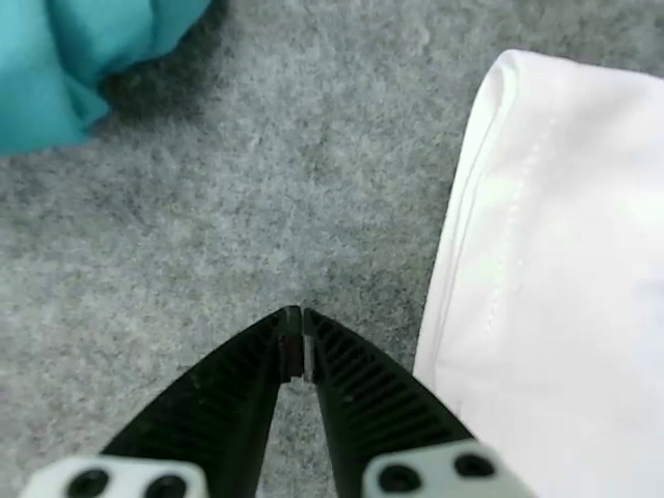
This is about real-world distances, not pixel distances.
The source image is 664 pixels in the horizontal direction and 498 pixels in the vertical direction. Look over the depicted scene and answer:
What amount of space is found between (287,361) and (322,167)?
0.171 ft

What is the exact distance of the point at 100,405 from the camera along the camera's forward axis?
0.135m

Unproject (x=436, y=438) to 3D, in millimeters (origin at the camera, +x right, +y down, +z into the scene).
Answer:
(20, 34, 83)

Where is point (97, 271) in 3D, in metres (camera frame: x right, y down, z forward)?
(-0.061, 0.008, 0.130)

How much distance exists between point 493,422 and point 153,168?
0.391 ft

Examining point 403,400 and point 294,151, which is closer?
point 403,400

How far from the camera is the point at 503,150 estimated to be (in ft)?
0.414

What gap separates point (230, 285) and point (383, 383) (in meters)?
0.054

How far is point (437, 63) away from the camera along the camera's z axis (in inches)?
4.93

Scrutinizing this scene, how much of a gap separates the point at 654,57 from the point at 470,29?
0.166 ft

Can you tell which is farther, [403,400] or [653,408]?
[653,408]

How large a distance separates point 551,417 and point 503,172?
0.072m

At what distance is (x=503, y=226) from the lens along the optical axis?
5.09 inches

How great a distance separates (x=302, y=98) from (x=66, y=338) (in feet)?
0.305

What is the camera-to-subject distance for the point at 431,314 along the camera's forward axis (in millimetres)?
133

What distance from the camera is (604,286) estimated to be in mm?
132

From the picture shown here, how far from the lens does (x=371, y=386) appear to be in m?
0.096

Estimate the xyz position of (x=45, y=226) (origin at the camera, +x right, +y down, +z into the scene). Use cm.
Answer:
(-7.4, -0.4, 12.8)

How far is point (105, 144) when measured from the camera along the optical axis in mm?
125

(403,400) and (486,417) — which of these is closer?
(403,400)

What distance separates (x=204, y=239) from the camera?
0.427 ft
